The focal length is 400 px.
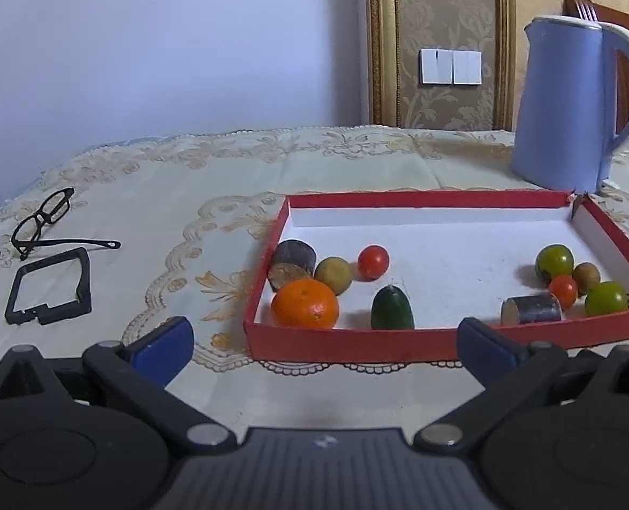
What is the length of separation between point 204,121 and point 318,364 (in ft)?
2.913

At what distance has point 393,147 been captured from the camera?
0.614 meters

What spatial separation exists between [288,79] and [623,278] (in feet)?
2.921

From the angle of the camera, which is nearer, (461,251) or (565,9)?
(461,251)

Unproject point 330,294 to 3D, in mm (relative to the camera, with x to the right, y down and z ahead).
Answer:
(11, 26, 265)

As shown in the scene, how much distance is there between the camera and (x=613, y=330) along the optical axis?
0.711ft

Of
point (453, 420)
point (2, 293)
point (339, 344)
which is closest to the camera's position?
point (453, 420)

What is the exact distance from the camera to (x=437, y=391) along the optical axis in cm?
22.3

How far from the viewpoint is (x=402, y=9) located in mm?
804

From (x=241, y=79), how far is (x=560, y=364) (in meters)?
1.008

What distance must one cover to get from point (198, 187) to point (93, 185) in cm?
20.4

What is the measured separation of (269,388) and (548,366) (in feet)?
0.601

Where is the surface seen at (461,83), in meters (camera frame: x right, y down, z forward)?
(0.376, -0.435, 0.903)

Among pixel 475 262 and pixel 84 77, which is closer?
pixel 475 262

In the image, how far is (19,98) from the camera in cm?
86.0

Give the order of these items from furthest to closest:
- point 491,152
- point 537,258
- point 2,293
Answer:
point 491,152, point 2,293, point 537,258

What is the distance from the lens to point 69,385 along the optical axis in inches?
3.33

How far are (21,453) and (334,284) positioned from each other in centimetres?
25.3

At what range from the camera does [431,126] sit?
3.166ft

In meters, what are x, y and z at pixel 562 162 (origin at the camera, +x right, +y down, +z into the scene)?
(0.319, -0.114, 0.432)

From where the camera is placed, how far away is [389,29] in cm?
81.3

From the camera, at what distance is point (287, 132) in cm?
70.3

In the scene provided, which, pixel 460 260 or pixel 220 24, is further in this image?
pixel 220 24
